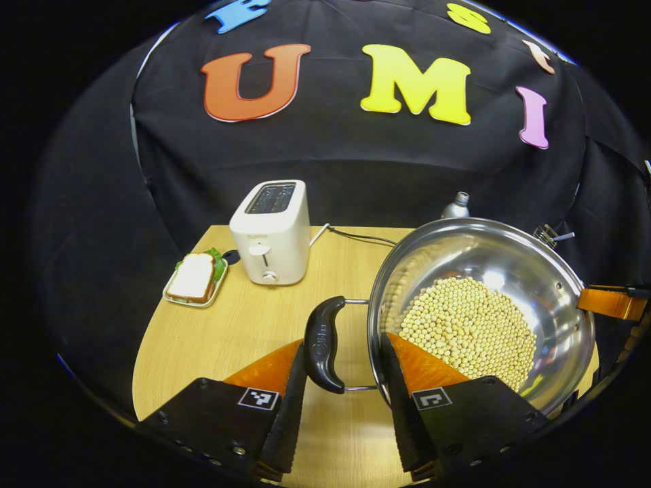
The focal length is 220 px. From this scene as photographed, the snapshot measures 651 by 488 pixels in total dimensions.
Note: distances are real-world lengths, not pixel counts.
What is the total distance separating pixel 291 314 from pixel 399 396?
314 mm

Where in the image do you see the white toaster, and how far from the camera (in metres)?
(272,230), 0.336 metres

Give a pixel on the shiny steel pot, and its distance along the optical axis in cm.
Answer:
(482, 305), 19.8 cm

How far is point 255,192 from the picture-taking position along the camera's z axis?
17.27 inches

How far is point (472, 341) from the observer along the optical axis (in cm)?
17.0

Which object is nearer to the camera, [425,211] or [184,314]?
[184,314]

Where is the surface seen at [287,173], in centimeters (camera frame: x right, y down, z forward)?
(-11.8, -23.8, 60.9)

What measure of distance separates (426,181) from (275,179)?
47.9cm

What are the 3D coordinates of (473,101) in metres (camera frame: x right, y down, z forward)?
(0.464, -0.549, 0.434)

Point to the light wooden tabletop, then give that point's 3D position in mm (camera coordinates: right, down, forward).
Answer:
(224, 339), at (-182, 185, 317)

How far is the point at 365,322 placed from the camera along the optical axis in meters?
0.35

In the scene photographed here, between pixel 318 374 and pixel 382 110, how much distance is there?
67.1 centimetres

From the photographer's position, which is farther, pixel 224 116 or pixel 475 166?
pixel 475 166

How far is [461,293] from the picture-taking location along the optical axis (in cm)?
21.0

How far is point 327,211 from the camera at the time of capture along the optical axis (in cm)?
69.3

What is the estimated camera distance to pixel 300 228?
0.40 m

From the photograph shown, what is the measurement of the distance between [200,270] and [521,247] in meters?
0.55

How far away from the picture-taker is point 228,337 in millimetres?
321

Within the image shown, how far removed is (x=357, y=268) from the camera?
18.12 inches
